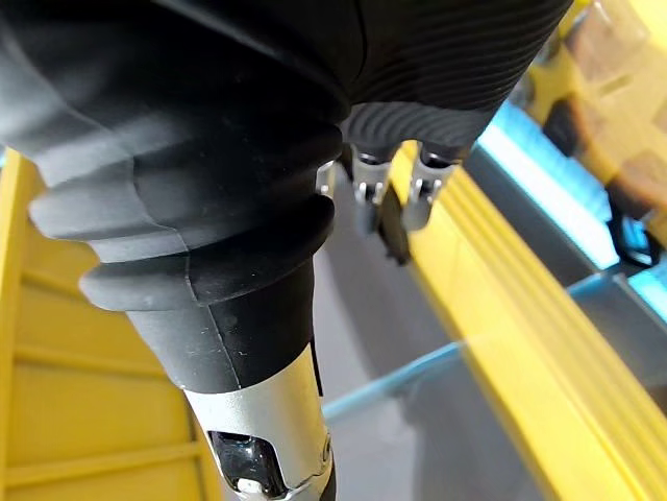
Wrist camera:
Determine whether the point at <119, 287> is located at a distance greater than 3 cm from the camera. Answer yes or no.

yes

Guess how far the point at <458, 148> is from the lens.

12.2 cm

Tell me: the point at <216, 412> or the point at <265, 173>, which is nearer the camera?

the point at <265, 173>

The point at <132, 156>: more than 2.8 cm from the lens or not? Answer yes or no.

yes

